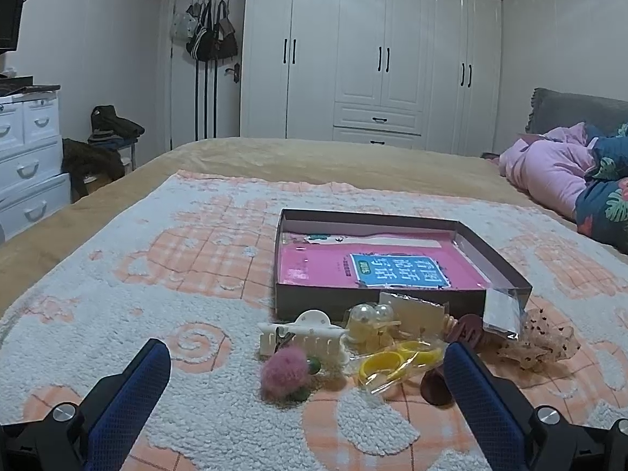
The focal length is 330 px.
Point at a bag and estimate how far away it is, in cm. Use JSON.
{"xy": [224, 41], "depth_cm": 274.2}
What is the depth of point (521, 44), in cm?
203.0
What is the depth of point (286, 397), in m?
0.228
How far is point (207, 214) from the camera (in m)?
0.564
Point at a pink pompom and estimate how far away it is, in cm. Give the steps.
Position in the image: (284, 371)
Edges: (261, 378), (308, 367)
Apparent span = √((308 - 261)² + (378 - 367)²) = 48 px
True span ≈ 3.4 cm
Distance = focal length × true span / apparent span = 330 × 3.4 / 48 = 23.4 cm
